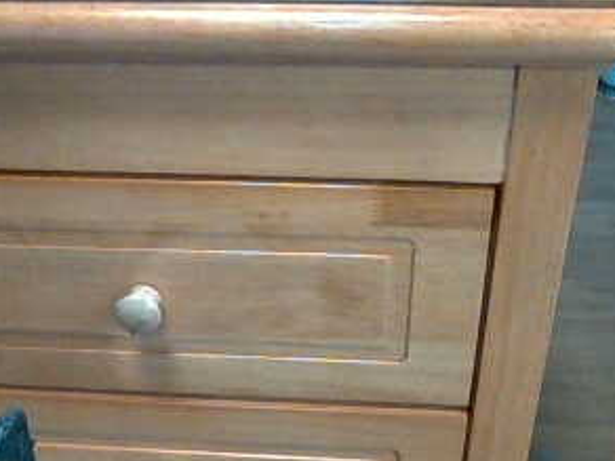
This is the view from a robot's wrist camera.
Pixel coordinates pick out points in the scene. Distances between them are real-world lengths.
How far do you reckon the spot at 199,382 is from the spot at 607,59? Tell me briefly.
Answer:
My estimate is 0.286 metres.
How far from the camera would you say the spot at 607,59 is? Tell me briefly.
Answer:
Its depth is about 0.368 metres.
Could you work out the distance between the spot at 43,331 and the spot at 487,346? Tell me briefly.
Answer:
About 0.255 metres.
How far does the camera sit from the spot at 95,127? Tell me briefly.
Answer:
Around 0.412 metres.
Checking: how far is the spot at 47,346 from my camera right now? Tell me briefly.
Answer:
About 0.492 metres.
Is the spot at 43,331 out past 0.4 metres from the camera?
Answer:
Yes
